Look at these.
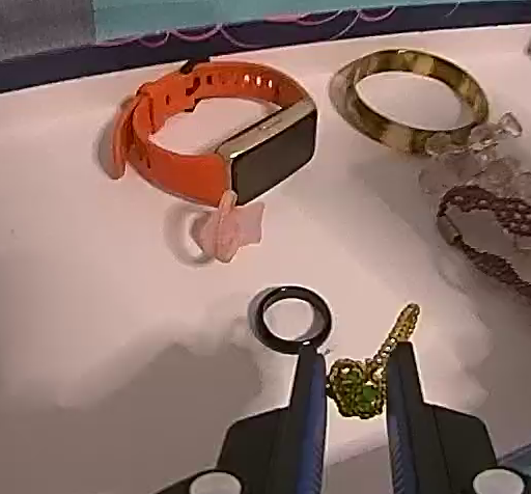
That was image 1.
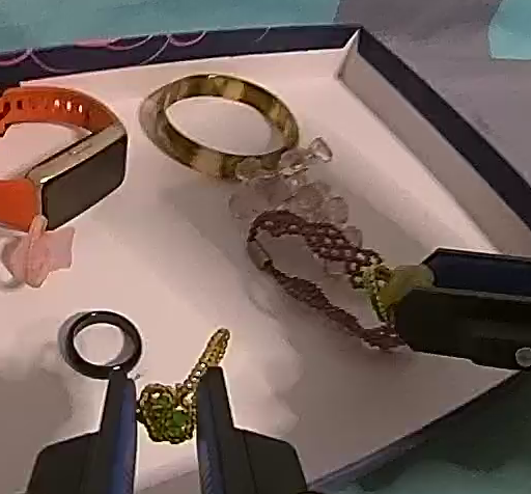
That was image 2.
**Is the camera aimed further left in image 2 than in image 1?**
no

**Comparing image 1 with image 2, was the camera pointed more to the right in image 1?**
no

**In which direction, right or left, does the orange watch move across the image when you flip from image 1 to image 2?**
left

